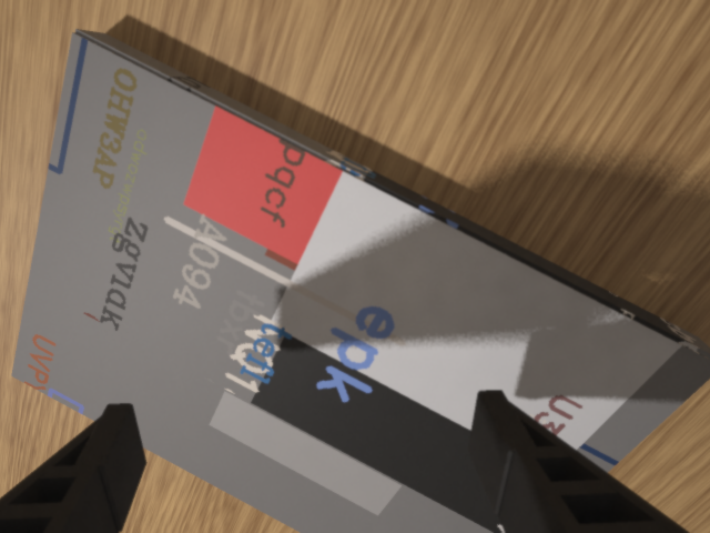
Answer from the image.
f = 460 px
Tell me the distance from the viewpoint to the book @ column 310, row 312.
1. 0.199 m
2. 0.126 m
2
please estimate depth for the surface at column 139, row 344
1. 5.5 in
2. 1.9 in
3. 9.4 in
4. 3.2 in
1
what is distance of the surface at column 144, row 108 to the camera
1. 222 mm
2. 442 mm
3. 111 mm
3
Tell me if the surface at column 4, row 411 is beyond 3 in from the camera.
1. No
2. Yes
2
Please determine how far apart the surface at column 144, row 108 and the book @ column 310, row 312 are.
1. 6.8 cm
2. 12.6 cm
1
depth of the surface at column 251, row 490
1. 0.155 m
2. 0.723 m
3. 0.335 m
1
